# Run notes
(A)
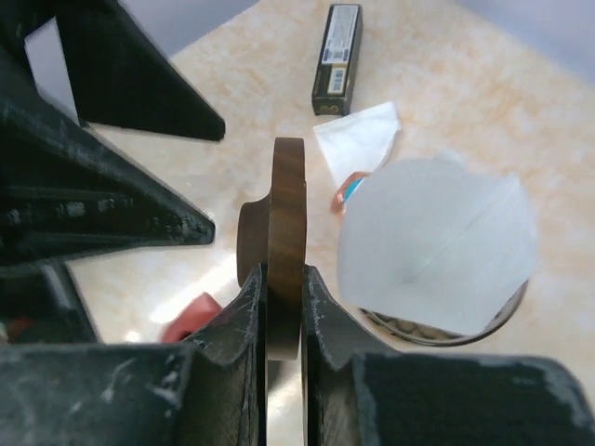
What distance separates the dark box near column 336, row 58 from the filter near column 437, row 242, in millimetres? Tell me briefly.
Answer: It comes to 402 mm.
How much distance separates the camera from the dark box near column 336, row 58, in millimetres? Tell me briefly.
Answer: It's about 511 mm away.
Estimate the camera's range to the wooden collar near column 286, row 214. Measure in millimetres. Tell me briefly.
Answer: 123 mm from the camera.
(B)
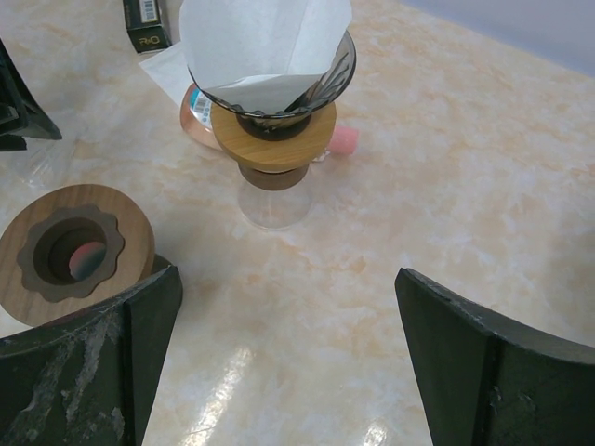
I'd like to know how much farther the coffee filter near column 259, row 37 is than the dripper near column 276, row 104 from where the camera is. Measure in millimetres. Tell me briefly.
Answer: Roughly 35 mm.
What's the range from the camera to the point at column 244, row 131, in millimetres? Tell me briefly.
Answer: Approximately 278 mm.
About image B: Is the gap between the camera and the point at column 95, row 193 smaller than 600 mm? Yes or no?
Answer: Yes.
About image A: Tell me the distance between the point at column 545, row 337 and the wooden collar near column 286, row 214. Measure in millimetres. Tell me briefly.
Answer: Somewhere around 377 mm.
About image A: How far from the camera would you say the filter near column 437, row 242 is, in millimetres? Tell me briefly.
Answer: I'd estimate 193 mm.
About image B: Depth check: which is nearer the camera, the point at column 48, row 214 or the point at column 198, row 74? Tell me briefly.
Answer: The point at column 198, row 74 is closest.
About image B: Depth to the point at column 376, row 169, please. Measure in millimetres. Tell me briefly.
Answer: It's roughly 442 mm from the lens.
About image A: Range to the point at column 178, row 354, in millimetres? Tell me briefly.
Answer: Looks like 33 mm.
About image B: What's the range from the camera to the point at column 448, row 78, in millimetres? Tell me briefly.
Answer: 507 mm from the camera.
